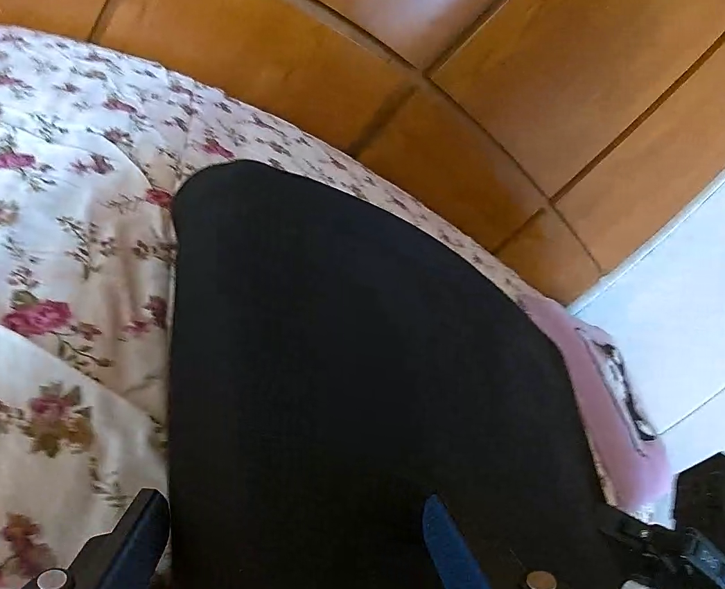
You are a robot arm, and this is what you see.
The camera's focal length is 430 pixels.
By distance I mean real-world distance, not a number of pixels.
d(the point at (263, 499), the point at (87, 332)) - 3.7 inches
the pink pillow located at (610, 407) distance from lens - 21.2 inches
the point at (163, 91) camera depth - 12.8 inches
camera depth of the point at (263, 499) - 4.2 inches
